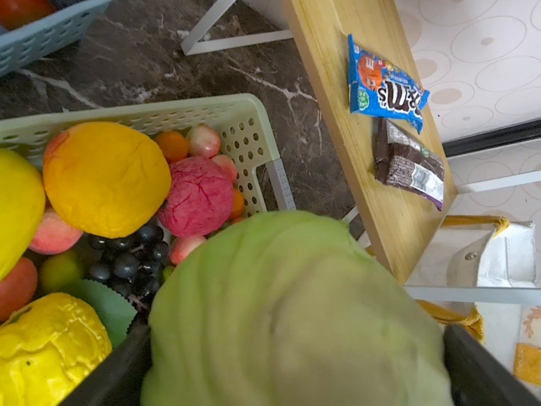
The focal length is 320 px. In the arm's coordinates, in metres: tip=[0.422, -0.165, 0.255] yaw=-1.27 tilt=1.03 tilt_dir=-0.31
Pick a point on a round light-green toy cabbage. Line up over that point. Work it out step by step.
Round light-green toy cabbage: at (260, 351)
Where the gripper would land: (293, 348)
Gap right in the picture ≈ -0.024 m
Gap up in the picture ≈ 0.004 m
Picture right, in the arm's axes = (cos(yaw), sin(yaw)) = (cos(-1.27), sin(-1.27)) = (0.296, -0.955)
Picture up, in the arm's axes = (-sin(yaw), cos(yaw)) = (0.955, 0.296)
Move = gap right · picture right + gap up · picture up = -0.024 · (0.296, -0.955) + 0.004 · (0.955, 0.296) = (-0.003, 0.024) m
Goal = tip + move = (0.422, -0.165) + (-0.003, 0.024) = (0.419, -0.141) m
Distance to move = √((-0.003)² + 0.024²) = 0.024 m
Lined up before the move (within 0.02 m)? 0.024 ≥ 0.02, so no
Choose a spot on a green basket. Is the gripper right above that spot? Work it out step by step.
Green basket: at (231, 117)
Where the gripper would land: (293, 348)
Gap right in the picture ≈ 0.092 m, after correcting for the viewing angle (in raw pixels, the point is left of the landing spot)
Gap up in the picture ≈ 0.165 m
Picture right, in the arm's axes = (cos(yaw), sin(yaw)) = (cos(-1.27), sin(-1.27)) = (0.296, -0.955)
Picture up, in the arm's axes = (-sin(yaw), cos(yaw)) = (0.955, 0.296)
Move = gap right · picture right + gap up · picture up = 0.092 · (0.296, -0.955) + 0.165 · (0.955, 0.296) = (0.185, -0.039) m
Goal = tip + move = (0.422, -0.165) + (0.185, -0.039) = (0.607, -0.204) m
Distance to move = √(0.185² + (-0.039)²) = 0.189 m
Lined up (within 0.02 m)? 0.189 ≥ 0.02, so no
